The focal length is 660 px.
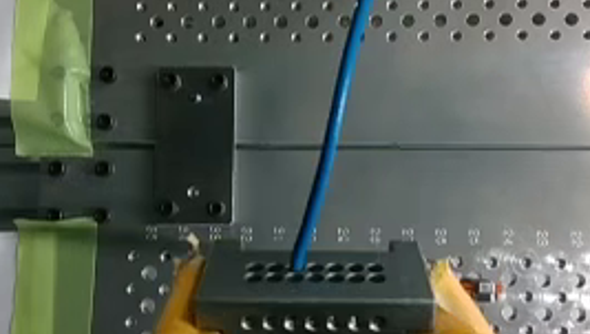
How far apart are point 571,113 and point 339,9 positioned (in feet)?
0.516

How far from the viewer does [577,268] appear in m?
0.396

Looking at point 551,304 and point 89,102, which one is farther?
point 89,102

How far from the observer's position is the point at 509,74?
41.3 centimetres

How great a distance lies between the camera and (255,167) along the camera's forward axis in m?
0.417

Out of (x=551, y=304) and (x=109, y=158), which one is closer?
(x=551, y=304)

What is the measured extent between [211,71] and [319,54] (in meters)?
0.069

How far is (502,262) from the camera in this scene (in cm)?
40.0

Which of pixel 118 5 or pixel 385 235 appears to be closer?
pixel 385 235

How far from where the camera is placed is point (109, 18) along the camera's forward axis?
1.427ft

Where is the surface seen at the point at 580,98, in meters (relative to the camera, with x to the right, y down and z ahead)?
(0.175, -0.042, 0.408)

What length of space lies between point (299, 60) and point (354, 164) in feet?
0.246

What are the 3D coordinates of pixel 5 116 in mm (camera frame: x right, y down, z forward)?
(-189, -33, 441)

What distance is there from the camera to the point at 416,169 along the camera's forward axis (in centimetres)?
41.0

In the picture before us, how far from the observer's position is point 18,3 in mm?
439

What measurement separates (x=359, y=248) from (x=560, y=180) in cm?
12.9

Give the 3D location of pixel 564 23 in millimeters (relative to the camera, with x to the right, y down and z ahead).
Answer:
(167, -89, 415)

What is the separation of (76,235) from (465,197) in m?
0.243

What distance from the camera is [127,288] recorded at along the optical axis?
41.3 centimetres

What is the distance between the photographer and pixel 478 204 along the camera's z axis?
40.5 cm

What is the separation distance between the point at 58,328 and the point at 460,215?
0.845 feet
